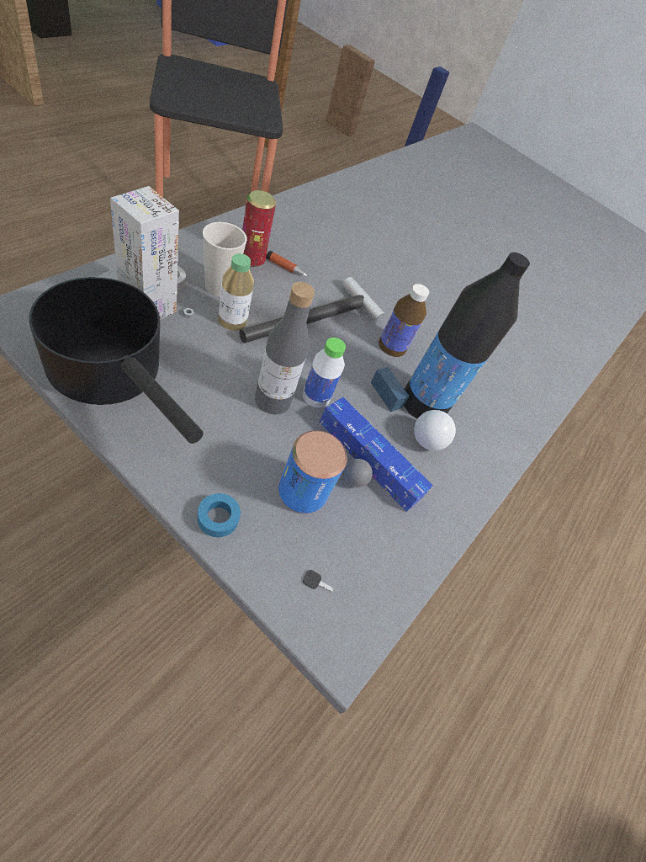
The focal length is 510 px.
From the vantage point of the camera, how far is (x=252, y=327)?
2.903ft

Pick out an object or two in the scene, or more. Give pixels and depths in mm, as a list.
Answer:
- box [147,245]: 739 mm

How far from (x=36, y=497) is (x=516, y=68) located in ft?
6.070

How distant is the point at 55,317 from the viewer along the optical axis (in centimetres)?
77.0

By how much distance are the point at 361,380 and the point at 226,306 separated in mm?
264

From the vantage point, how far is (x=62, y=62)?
8.367 ft

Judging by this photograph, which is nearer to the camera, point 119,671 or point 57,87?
point 119,671

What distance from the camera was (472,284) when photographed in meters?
0.728

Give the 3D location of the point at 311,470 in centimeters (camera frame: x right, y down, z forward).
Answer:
(-1.4, 5.1, 64.9)

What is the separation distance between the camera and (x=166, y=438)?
749 mm

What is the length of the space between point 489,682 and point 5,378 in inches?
61.89

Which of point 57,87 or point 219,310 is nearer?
point 219,310

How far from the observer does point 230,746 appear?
3.629ft

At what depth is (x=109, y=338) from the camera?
822 millimetres

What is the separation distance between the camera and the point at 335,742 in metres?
1.159

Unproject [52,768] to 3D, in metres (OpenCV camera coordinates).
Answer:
(-0.534, 0.667, 1.012)

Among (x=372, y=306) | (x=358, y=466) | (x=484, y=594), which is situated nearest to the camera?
(x=358, y=466)

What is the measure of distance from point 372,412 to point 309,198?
0.623 m
